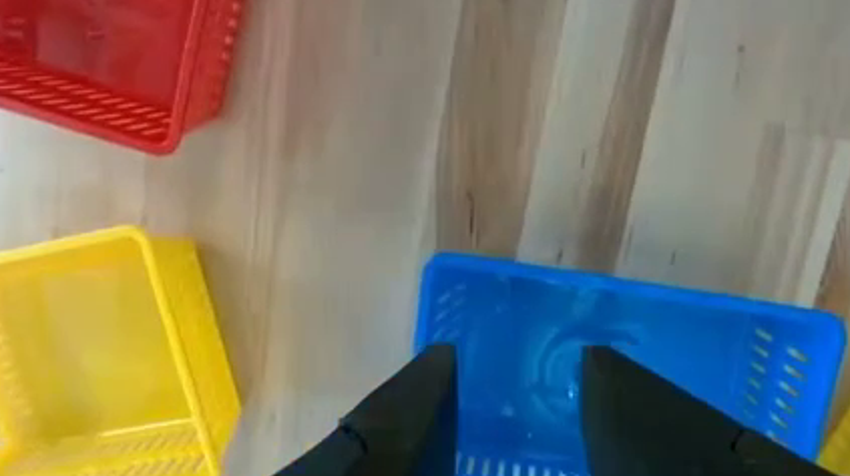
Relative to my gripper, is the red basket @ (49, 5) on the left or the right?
left
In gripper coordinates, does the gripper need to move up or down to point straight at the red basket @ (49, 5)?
up
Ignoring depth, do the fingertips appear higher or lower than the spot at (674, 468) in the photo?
higher
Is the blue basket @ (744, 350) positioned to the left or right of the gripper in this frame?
right
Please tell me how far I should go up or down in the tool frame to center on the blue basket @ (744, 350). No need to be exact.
down 0.08 m
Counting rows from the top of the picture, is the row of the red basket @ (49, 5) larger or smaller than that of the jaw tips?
smaller
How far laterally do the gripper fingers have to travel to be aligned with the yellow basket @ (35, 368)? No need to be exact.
left 0.23 m
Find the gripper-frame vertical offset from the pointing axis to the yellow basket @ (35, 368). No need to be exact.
down 0.11 m
